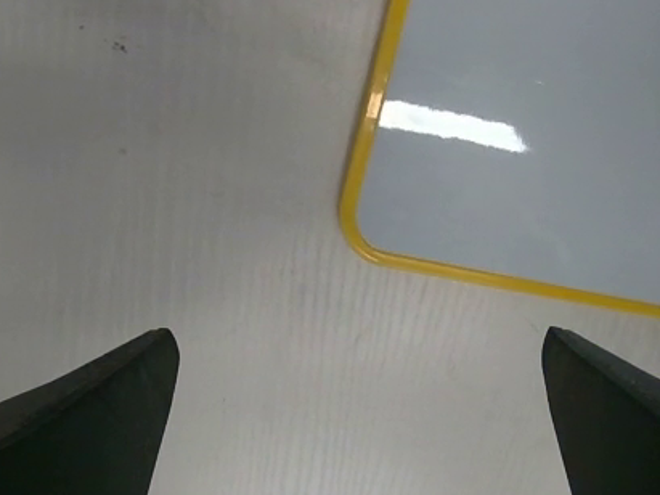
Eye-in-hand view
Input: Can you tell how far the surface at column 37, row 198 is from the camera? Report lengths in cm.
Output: 21.8
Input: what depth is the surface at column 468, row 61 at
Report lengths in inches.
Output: 8.6
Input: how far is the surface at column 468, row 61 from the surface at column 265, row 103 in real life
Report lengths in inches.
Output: 2.8
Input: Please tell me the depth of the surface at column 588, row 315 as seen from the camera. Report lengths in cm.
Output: 25.4
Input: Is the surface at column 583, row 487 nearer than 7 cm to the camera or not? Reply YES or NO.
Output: NO
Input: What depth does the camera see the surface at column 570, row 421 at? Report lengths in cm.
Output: 12.5
